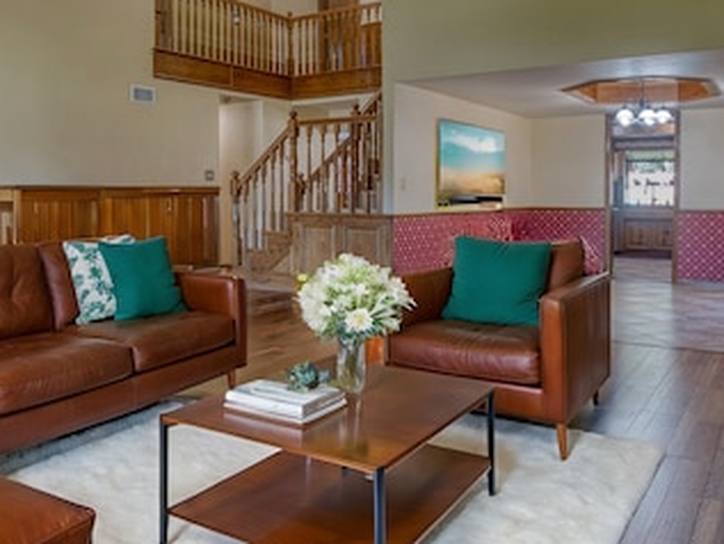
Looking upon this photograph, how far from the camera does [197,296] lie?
3973mm

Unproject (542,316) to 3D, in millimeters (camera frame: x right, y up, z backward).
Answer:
(774, -184, -3081)

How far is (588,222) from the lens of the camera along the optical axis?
945 cm

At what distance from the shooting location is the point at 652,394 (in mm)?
4084

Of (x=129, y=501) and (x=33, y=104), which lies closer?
(x=129, y=501)

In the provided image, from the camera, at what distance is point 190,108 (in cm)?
839

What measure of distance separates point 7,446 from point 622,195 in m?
11.8

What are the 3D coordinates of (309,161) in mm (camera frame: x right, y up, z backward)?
(-609, 1286, -8008)

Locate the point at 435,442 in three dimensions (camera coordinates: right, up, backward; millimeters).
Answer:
(322, -749, -3217)

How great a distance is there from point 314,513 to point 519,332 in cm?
152

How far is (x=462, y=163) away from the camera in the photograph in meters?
7.72

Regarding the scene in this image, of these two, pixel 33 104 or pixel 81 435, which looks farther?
pixel 33 104

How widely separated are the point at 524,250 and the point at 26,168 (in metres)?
5.20

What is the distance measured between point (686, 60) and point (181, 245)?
5.70 meters

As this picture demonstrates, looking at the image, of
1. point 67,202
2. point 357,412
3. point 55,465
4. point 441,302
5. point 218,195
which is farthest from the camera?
point 218,195

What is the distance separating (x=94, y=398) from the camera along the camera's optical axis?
10.2ft

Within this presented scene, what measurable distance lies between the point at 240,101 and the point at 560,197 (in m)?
4.64

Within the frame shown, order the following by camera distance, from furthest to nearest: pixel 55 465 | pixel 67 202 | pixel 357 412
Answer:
pixel 67 202, pixel 55 465, pixel 357 412

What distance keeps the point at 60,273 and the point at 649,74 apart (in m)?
5.05

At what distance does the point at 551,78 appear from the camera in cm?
625

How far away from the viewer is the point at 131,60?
7605 mm

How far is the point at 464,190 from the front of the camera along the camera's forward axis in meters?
7.81

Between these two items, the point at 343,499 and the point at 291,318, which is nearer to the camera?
the point at 343,499
